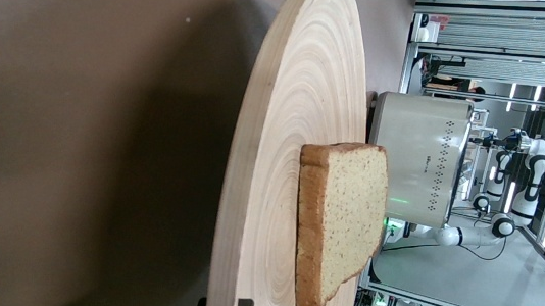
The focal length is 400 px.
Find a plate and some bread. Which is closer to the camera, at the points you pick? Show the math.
Plate: pixel (288, 158), depth: about 21.0 cm
Bread: pixel (339, 219), depth: about 24.7 cm
Compare the depths: 21.0 < 24.7
Closer to the camera: plate
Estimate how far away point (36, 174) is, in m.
0.120
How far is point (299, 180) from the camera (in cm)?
22.8
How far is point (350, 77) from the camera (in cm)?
27.7
